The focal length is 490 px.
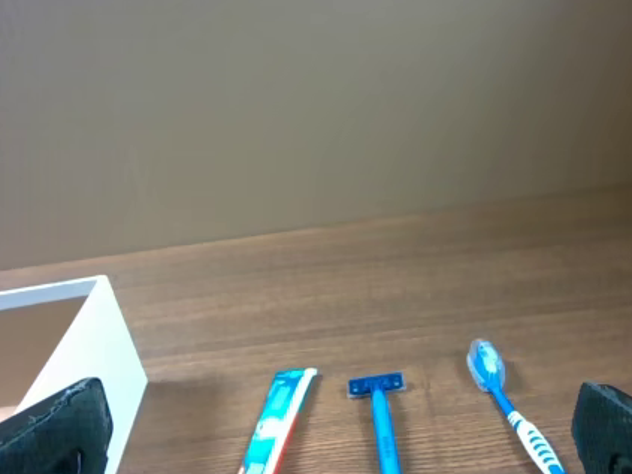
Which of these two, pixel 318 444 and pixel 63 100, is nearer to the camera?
pixel 318 444

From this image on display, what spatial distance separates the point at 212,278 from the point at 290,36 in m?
0.278

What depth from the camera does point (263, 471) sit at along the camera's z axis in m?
0.290

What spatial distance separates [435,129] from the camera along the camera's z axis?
57.1 centimetres

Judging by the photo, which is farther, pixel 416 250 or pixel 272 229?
pixel 272 229

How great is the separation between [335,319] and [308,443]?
138mm

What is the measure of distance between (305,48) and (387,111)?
0.117 m

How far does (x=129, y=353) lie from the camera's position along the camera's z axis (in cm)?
38.1

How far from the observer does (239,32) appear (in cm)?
51.9

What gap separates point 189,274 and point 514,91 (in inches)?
17.09

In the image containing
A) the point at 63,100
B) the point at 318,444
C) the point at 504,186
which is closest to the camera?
the point at 318,444

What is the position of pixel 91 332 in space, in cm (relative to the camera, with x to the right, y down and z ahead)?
(-14.5, 6.2, 32.8)

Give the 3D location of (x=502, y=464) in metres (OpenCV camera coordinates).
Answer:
(0.113, 0.137, 0.285)

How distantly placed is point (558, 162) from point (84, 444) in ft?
2.053

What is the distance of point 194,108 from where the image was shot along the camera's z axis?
558 mm

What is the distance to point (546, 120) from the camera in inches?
22.29

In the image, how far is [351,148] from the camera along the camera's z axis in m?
0.582

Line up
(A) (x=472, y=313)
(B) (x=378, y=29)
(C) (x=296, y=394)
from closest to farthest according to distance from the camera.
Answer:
(C) (x=296, y=394) < (A) (x=472, y=313) < (B) (x=378, y=29)

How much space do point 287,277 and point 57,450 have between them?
17.65 inches

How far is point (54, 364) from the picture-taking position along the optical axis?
0.282m

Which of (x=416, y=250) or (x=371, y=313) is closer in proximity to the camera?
(x=371, y=313)

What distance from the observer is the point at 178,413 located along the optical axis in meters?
0.371

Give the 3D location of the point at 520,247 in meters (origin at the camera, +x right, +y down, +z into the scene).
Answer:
(0.222, 0.011, 0.509)
